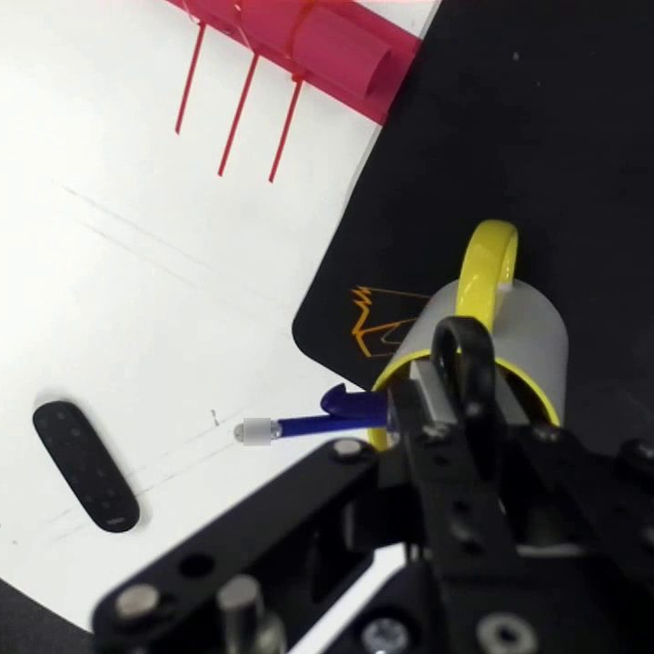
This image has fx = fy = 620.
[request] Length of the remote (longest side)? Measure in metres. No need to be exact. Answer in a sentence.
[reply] End to end, the remote spans about 0.12 meters.
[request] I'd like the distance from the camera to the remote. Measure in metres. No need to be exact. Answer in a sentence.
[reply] The estimated depth of the remote from the camera is 0.47 meters.
